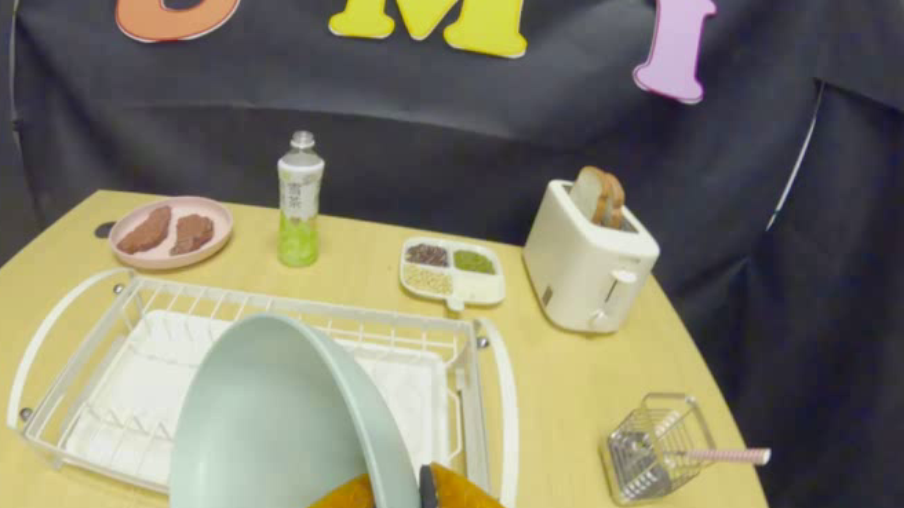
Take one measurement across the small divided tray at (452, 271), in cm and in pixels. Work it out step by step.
True size ~ 16.1 cm
Opposite edges: (400, 268), (505, 281)
Apparent size = sqrt((505 - 400)**2 + (281 - 268)**2) = 106 px
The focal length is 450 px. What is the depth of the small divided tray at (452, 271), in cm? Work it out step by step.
Distance = focal length * true size / apparent size = 450 * 16.1 / 106 = 68.3 cm
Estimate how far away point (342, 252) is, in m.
0.69
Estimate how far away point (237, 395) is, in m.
0.23
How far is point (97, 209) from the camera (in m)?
0.71
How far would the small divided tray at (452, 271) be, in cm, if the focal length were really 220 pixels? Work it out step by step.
Distance = focal length * true size / apparent size = 220 * 16.1 / 106 = 33.4 cm
